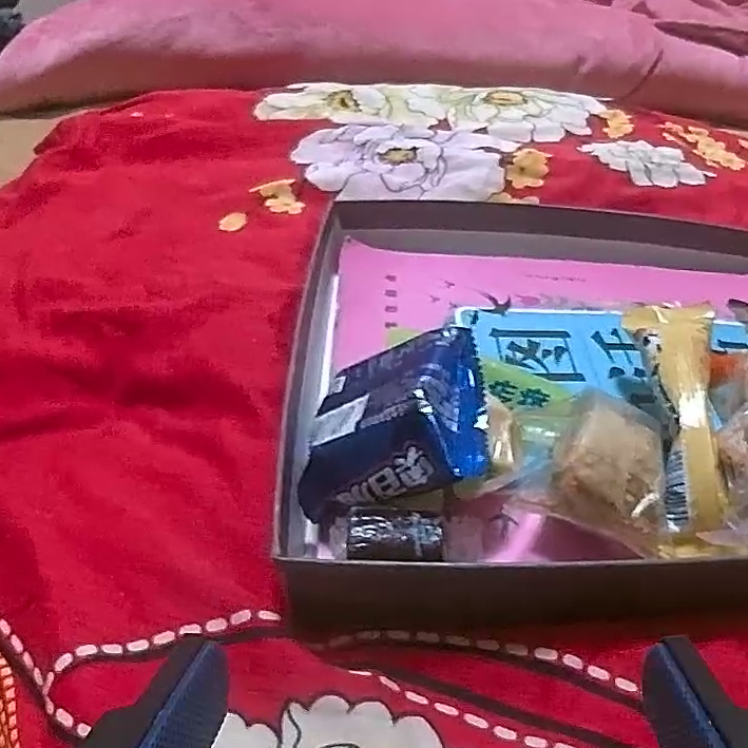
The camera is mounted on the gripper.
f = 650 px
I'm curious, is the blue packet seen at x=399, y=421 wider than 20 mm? Yes.
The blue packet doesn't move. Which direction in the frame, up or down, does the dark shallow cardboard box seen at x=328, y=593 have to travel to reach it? Up.
